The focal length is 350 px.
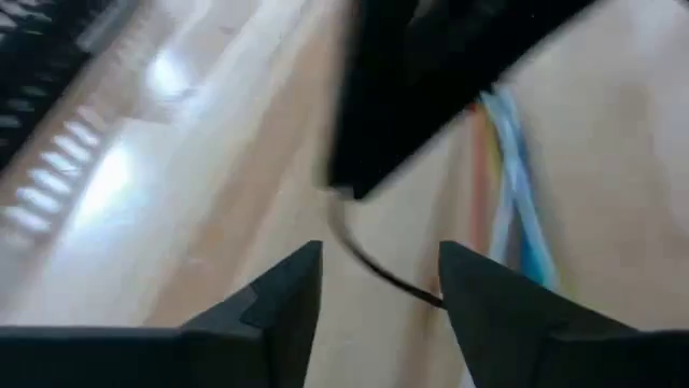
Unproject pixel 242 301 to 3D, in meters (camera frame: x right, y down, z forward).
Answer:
(-0.020, 0.020, 0.067)

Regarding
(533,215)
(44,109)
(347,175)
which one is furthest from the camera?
(44,109)

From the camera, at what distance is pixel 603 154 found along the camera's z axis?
0.569ft

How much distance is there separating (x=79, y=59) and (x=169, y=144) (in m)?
0.127

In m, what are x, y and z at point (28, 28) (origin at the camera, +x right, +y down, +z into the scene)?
(-0.212, -0.112, 0.230)

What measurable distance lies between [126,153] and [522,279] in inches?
8.78

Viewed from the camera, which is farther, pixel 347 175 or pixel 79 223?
pixel 79 223

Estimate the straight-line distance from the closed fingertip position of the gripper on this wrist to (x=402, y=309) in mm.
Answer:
46

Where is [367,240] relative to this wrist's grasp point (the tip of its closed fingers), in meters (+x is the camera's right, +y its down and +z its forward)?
(-0.001, 0.001, 0.052)

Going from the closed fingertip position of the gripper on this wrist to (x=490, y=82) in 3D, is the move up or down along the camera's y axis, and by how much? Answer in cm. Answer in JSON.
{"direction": "up", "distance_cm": 3.8}

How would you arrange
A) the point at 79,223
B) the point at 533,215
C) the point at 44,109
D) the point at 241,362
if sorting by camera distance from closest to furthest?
the point at 241,362
the point at 533,215
the point at 79,223
the point at 44,109

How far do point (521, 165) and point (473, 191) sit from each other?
30mm

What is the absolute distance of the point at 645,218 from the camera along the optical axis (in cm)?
15.3

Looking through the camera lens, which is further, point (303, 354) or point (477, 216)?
point (477, 216)

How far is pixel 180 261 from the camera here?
0.548 ft

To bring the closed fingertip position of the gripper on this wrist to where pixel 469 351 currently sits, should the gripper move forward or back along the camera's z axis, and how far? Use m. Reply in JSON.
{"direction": "back", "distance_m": 0.024}

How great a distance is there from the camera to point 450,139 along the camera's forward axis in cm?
18.9

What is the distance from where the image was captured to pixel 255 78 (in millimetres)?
236

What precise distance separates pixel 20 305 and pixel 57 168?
86mm

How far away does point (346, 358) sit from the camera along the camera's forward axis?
136mm

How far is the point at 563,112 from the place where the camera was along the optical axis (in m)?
0.191

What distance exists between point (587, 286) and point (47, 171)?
292mm

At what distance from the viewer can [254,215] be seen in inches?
6.95

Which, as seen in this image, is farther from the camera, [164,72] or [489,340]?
[164,72]

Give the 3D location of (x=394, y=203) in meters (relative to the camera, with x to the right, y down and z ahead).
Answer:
(0.023, 0.003, 0.171)

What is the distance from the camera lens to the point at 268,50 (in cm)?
25.2

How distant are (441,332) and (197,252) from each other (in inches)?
4.62
